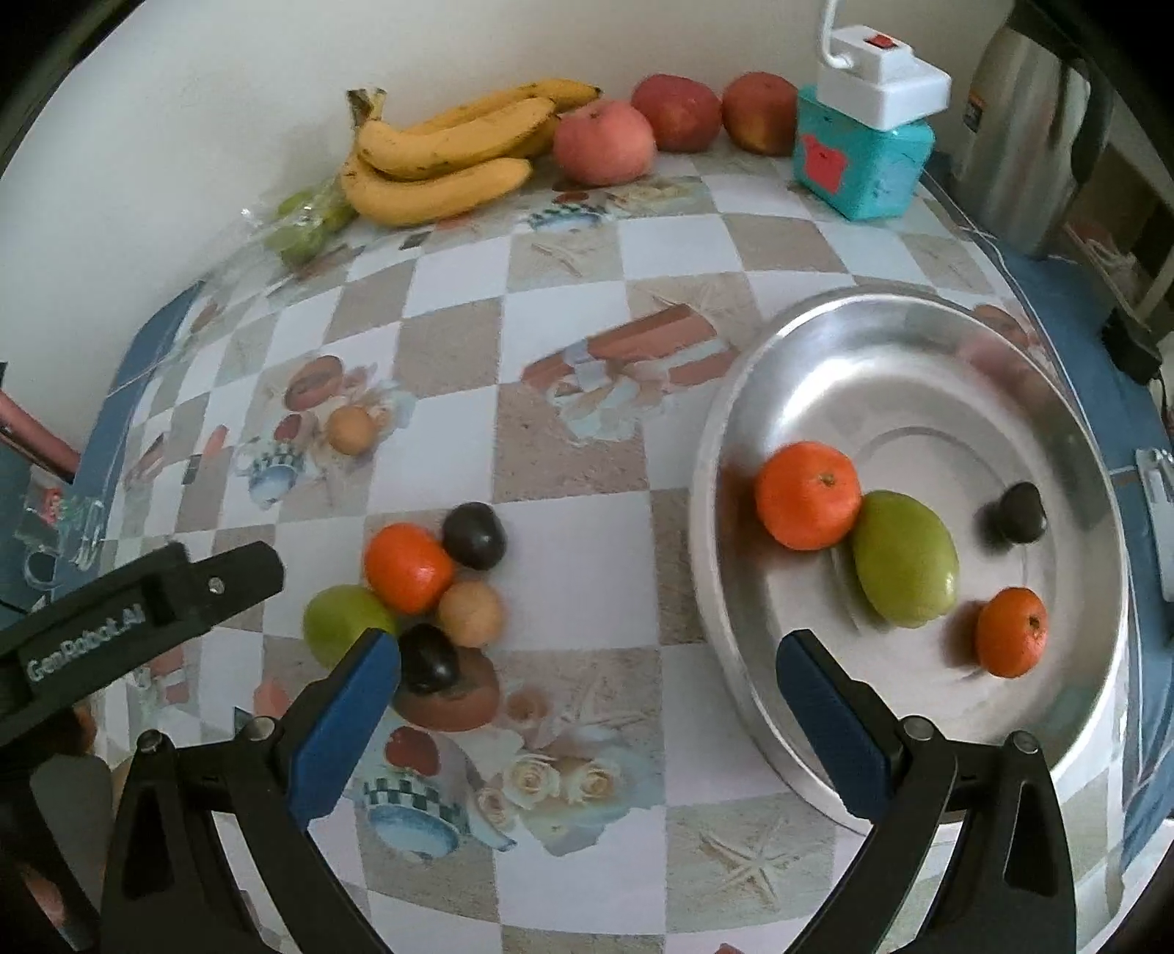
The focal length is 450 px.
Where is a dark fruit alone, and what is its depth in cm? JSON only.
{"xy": [470, 534], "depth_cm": 16.1}
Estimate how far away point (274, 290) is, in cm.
29.9
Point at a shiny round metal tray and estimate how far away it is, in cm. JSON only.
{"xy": [939, 412], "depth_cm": 16.3}
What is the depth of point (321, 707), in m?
0.07
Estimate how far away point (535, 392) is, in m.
0.20
